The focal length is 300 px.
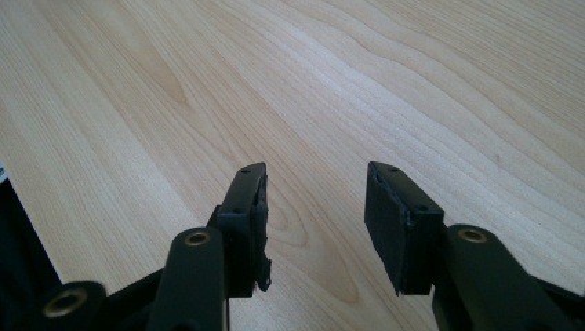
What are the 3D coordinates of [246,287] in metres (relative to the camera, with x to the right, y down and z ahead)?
(-0.011, 0.031, 0.076)

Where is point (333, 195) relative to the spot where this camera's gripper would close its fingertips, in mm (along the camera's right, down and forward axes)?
(13, 7, 49)

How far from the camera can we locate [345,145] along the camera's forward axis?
16.9 cm

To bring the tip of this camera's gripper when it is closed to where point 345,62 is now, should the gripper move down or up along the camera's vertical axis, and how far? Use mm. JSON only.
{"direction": "up", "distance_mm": 73}

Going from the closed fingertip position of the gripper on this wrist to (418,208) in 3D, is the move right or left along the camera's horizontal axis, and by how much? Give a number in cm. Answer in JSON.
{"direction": "right", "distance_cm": 2.2}

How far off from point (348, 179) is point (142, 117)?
0.452 ft

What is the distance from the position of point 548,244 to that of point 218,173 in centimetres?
17.0

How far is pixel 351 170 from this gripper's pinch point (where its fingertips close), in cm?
5.7

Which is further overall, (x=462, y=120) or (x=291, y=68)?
(x=291, y=68)

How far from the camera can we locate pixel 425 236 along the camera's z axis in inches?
2.78

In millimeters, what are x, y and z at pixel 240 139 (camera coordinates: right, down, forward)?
(-30, -16, 179)

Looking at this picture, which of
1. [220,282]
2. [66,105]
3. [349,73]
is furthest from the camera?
[66,105]

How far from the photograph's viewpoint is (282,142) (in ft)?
0.573

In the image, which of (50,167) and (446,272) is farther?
(50,167)

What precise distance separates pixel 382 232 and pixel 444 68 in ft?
0.442

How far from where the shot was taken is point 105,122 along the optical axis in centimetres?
19.9

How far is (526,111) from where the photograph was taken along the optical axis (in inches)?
6.34

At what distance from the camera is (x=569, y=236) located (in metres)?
0.140

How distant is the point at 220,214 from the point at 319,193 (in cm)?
9.6

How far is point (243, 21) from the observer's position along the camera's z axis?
0.209 m

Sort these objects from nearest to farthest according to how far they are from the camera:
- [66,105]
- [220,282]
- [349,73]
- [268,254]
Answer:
1. [220,282]
2. [268,254]
3. [349,73]
4. [66,105]

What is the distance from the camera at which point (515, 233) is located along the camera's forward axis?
0.143 metres

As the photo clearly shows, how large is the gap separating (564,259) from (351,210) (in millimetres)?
99

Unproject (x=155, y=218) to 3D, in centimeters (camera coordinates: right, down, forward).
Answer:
(-7.8, 3.0, 17.1)

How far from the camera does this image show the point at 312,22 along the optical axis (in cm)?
20.0

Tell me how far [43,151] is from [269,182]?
0.521ft

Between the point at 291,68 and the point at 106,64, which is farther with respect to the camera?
the point at 106,64
